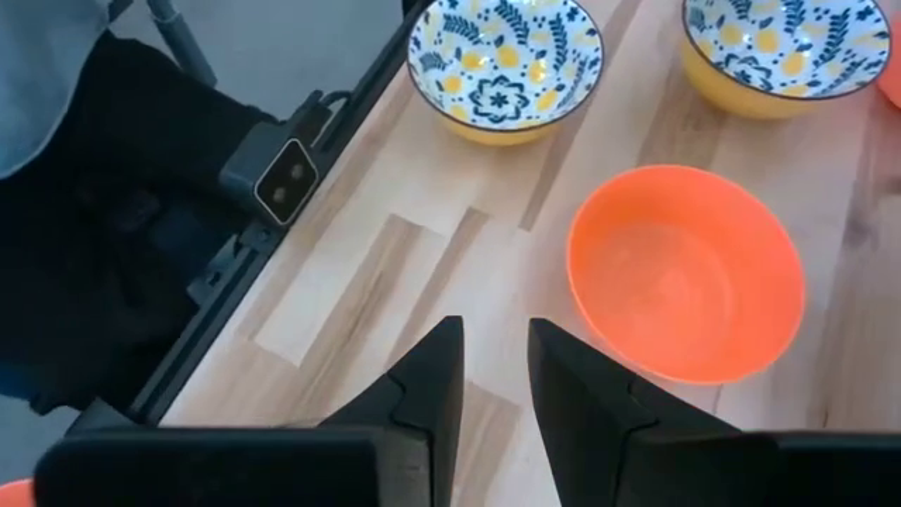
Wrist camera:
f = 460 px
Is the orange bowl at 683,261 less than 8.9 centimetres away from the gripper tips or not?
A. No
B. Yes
A
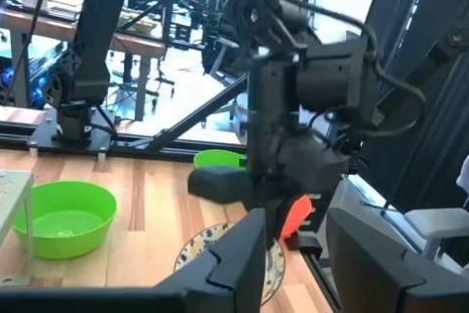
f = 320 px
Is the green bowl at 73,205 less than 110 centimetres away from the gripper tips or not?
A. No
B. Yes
B
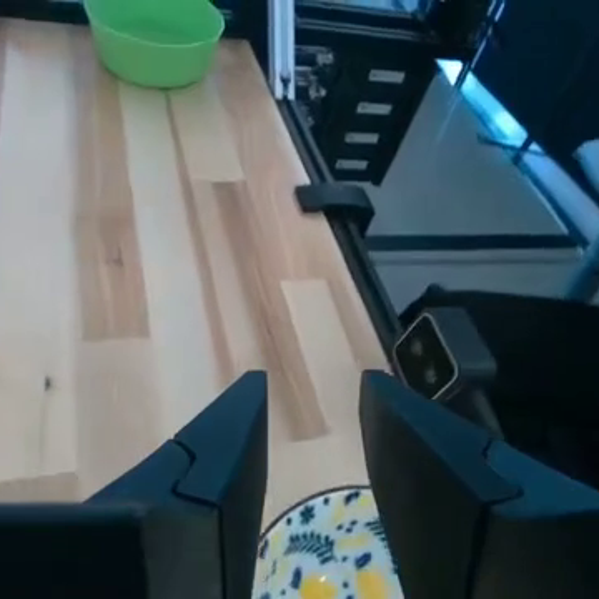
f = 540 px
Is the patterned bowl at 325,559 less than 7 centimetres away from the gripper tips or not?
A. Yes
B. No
B
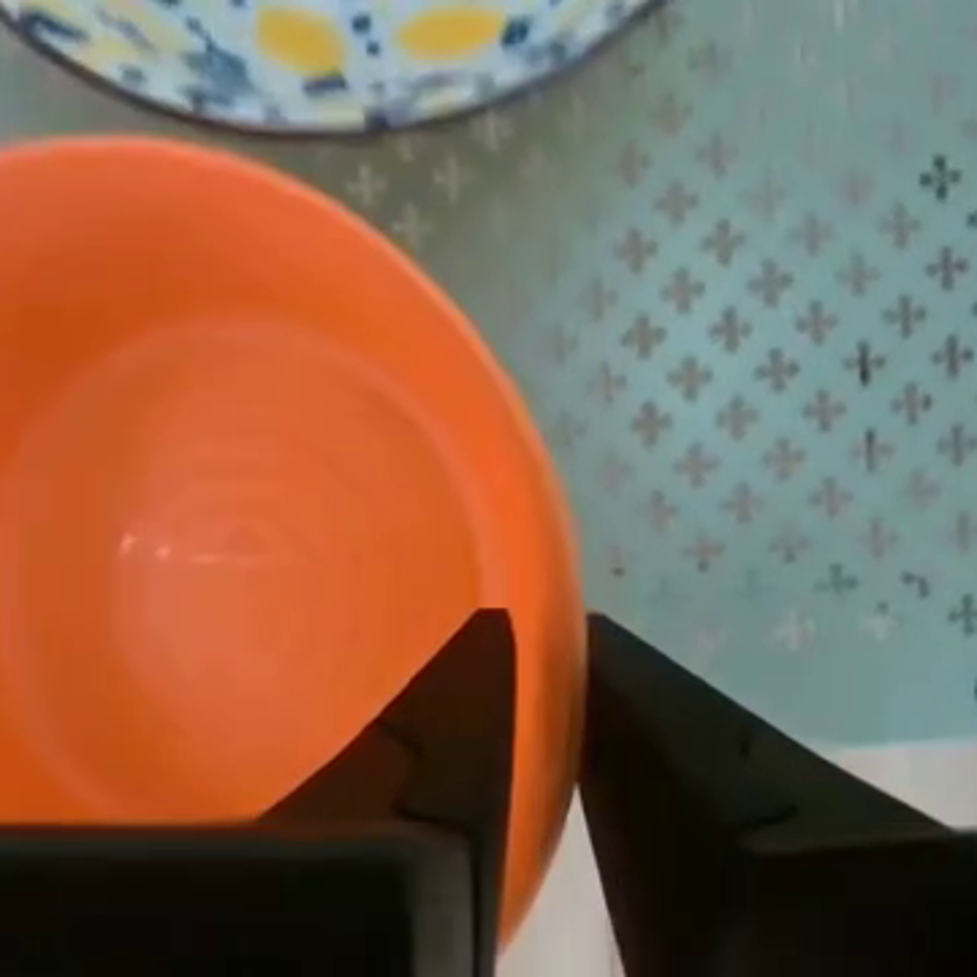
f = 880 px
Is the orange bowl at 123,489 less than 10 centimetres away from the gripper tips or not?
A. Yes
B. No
A
